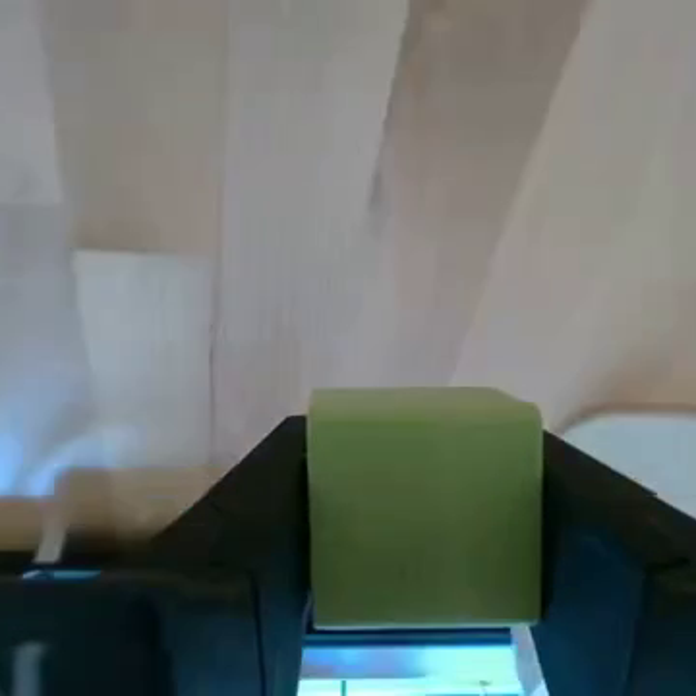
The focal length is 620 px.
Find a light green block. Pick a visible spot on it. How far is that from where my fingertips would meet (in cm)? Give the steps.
Where the fingertips would meet: pixel (394, 453), depth: about 10.9 cm
Light green block: pixel (422, 507), depth: about 8.2 cm
Ahead = object depth - fingertip depth = 8.2 - 10.9 = -2.7 cm
Right of the fingertips: about 0.1 cm
Down from the fingertips: about 0.3 cm
Total distance = sqrt(ahead^2 + right^2 + down^2) = sqrt((-2.7)^2 + 0.1^2 + 0.3^2) = 2.7 cm
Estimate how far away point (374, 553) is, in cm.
8.2
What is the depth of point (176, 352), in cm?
23.4
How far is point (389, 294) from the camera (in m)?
0.223
